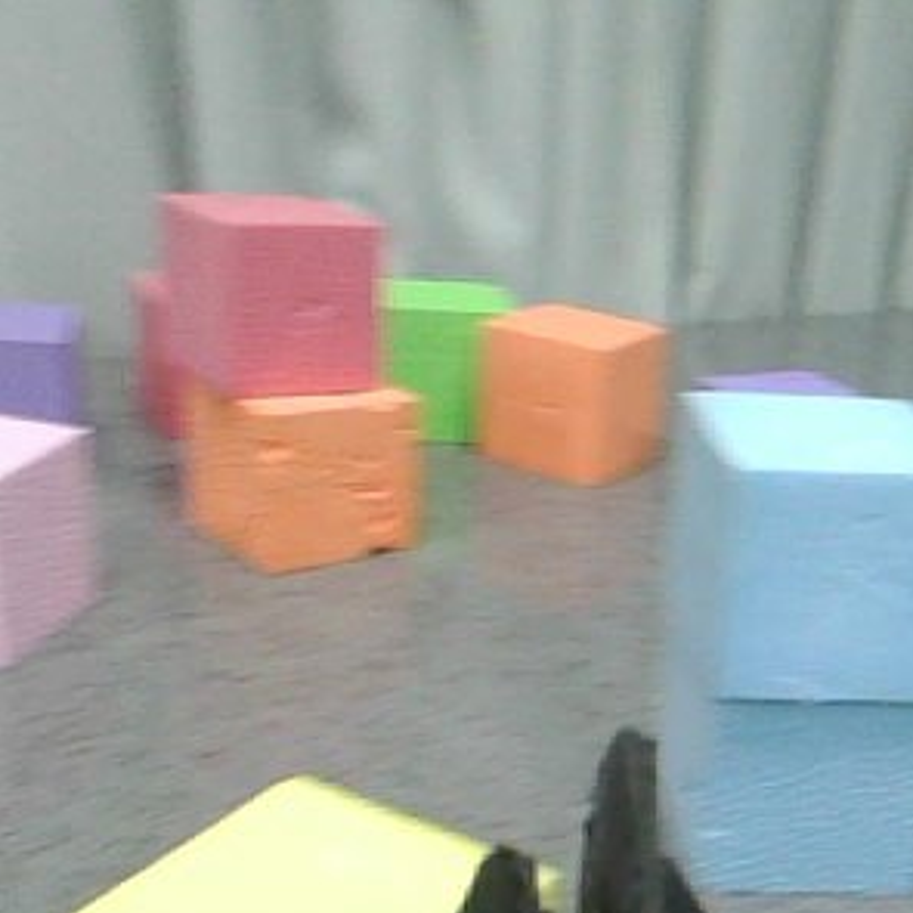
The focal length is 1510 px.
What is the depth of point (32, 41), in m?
0.698
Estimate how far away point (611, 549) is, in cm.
59.9
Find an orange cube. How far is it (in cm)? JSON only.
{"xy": [574, 379], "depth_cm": 64.9}
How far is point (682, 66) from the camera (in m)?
0.921
